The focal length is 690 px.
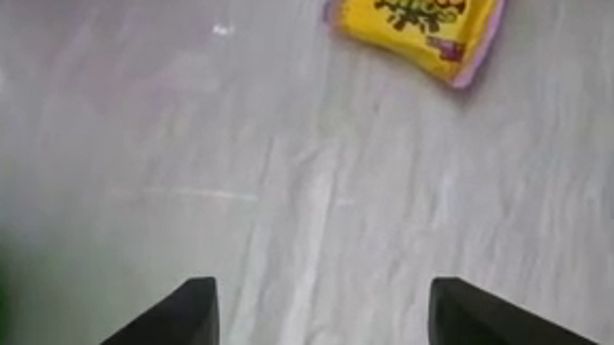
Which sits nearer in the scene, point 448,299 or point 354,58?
point 448,299

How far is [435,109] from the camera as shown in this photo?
30.7 cm

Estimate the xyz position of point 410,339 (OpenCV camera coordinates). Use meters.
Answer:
(0.040, 0.066, 0.272)

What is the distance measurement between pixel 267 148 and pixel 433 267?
3.53 inches

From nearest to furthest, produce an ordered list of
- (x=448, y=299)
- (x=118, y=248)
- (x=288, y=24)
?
1. (x=448, y=299)
2. (x=118, y=248)
3. (x=288, y=24)

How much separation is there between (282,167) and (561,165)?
0.116 meters

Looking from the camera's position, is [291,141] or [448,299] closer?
[448,299]

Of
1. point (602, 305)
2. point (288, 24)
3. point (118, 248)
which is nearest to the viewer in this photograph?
point (602, 305)

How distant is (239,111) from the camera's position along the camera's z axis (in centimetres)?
31.9

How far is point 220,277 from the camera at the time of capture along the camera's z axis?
0.955ft

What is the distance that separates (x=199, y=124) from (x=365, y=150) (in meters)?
0.078

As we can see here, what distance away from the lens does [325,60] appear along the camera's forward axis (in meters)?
0.323

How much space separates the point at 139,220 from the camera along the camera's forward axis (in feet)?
1.003

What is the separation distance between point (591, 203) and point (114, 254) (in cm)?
20.1

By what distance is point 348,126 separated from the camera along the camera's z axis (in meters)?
0.309

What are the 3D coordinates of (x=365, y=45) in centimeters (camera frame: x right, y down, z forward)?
(2.6, -5.8, 32.3)

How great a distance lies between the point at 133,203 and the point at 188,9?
0.340 ft

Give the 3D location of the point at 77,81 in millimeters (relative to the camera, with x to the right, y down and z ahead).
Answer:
(-114, -45, 338)

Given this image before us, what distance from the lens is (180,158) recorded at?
1.033 ft

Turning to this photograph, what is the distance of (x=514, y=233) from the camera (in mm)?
282

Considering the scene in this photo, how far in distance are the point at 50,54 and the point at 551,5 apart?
0.792 feet

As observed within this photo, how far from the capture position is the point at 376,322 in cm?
27.5

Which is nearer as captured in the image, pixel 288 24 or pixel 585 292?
pixel 585 292
